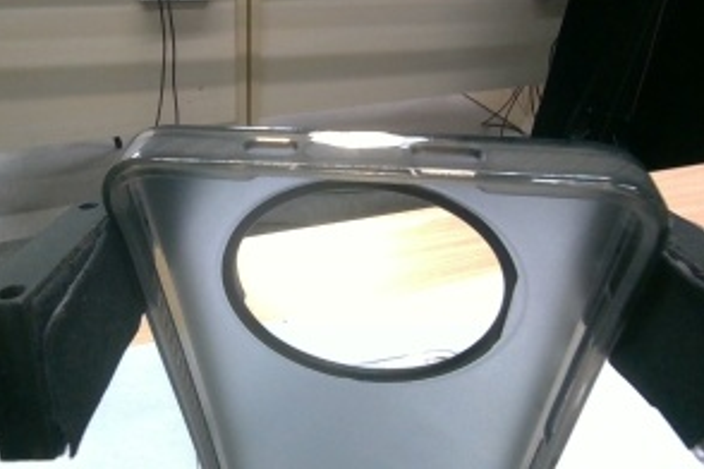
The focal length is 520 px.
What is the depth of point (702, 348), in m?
0.065
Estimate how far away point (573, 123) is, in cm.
145.5
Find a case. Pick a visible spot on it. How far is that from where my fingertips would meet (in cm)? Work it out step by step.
Where the fingertips would meet: pixel (351, 216), depth ~ 11.4 cm
Case: pixel (472, 405), depth ~ 9.0 cm
Ahead = object depth - fingertip depth = 9.0 - 11.4 = -2.4 cm
Right of the fingertips ~ 1.9 cm
Down from the fingertips ~ 3.2 cm
Straight-line distance = sqrt(ahead**2 + right**2 + down**2) = sqrt((-2.4)**2 + 1.9**2 + 3.2**2) = 4.4 cm
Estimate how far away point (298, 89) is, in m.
1.522
